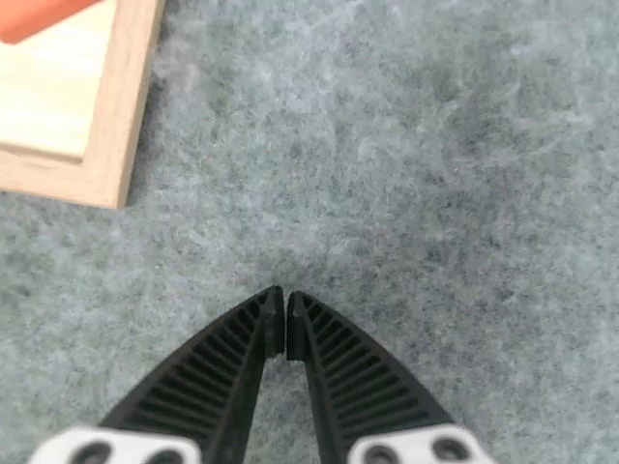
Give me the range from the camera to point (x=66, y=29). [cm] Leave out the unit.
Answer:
12.5
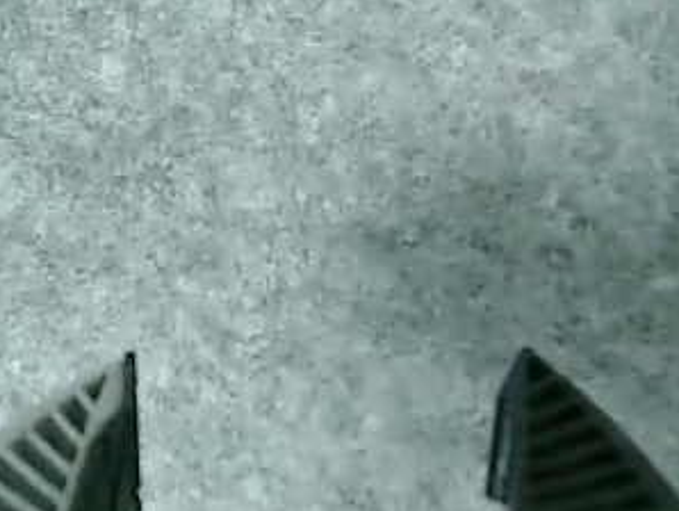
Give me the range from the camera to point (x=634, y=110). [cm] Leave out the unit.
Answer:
16.8
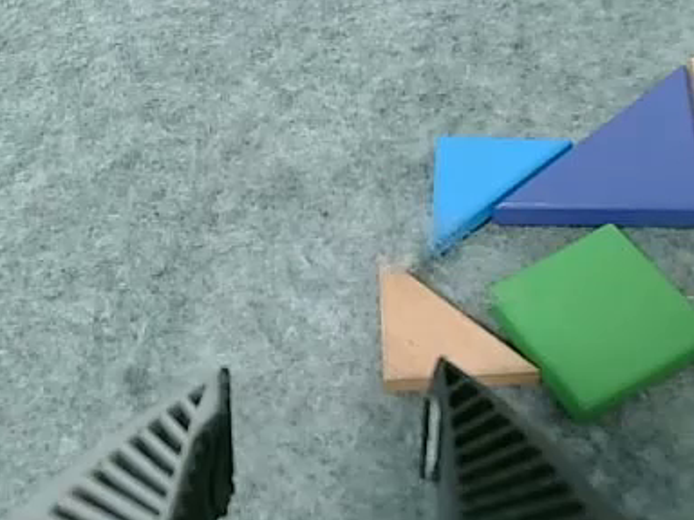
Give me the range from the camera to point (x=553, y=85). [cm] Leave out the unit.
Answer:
21.7
